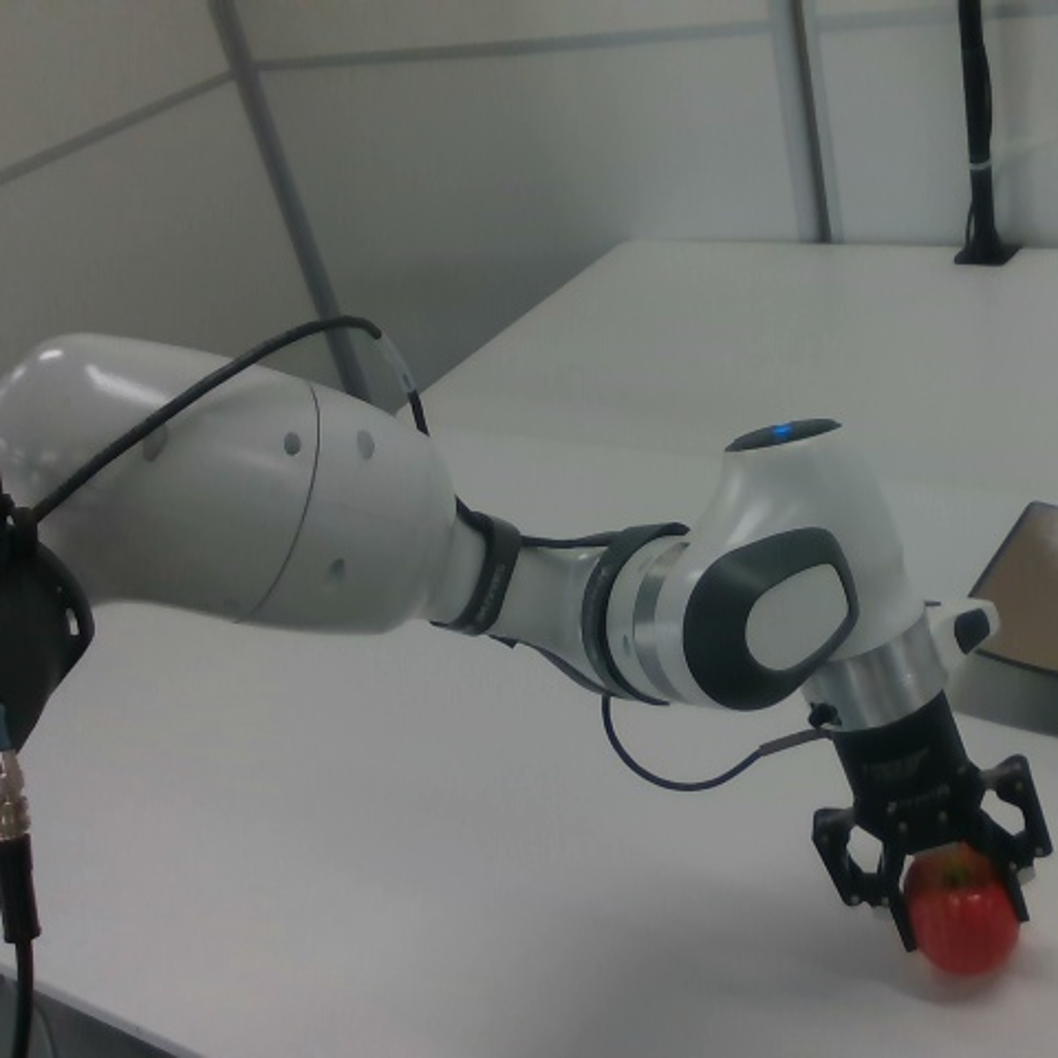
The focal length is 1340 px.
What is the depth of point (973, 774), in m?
0.81
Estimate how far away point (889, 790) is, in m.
0.79
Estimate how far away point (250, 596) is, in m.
0.55
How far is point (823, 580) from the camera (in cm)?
70.8
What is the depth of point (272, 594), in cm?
54.7
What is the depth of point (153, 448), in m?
0.51
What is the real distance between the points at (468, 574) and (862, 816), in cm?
29.5
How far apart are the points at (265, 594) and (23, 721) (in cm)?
10.6
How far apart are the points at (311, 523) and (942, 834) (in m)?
0.46
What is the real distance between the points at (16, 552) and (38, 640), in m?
0.03
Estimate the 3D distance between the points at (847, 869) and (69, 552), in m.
0.51
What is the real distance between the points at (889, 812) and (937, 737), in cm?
6.8
